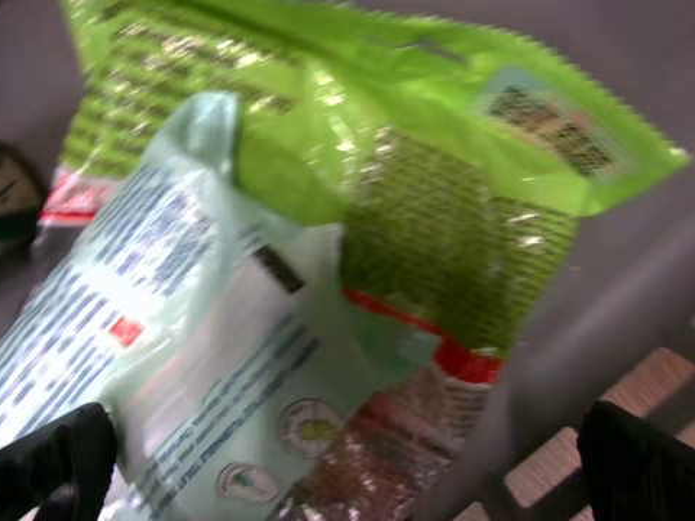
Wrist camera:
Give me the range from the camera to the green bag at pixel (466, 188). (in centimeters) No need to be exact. 10 centimeters
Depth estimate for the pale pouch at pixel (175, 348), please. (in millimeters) 91 millimeters
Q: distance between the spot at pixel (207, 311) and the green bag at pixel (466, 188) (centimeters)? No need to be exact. 6 centimeters
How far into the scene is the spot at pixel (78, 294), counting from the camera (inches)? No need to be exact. 4 inches
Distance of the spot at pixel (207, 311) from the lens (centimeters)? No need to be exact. 9 centimeters
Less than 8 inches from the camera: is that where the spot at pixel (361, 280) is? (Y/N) Y
